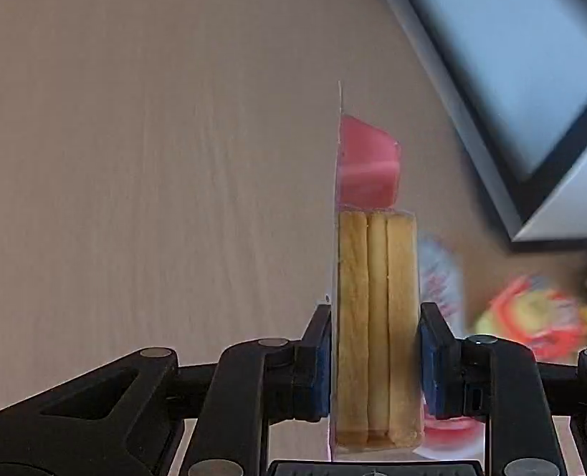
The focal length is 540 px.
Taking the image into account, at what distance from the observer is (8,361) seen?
0.182 meters

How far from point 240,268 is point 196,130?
0.085 metres

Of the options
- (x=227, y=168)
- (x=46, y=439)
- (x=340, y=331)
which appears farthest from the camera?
(x=227, y=168)

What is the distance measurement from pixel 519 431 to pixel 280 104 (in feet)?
0.859

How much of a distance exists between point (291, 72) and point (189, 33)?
72 mm

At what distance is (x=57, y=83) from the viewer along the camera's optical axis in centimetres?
27.1

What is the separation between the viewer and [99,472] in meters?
0.064

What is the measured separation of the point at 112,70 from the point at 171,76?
3.5 cm

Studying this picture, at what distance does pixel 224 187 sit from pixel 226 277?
1.97 inches

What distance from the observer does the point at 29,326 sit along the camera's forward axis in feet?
0.631

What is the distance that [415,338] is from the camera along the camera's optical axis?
0.422 feet

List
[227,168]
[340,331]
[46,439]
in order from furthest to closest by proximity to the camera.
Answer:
[227,168], [340,331], [46,439]

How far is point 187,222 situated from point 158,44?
135 millimetres

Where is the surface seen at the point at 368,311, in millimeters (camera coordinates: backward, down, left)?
(-131, 18, -18)

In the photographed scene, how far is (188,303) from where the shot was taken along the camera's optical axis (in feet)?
0.714

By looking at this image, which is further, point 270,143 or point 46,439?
point 270,143

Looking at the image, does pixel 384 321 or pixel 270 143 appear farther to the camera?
pixel 270 143

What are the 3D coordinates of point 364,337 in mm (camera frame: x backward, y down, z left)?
(-129, 24, -17)

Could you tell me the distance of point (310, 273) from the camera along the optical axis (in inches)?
9.56

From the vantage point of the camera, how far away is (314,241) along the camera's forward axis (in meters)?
0.254

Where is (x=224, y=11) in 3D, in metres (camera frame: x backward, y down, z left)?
(-0.351, -0.156, 0.051)

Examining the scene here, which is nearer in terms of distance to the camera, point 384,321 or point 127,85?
point 384,321

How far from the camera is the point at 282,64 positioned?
0.330 metres
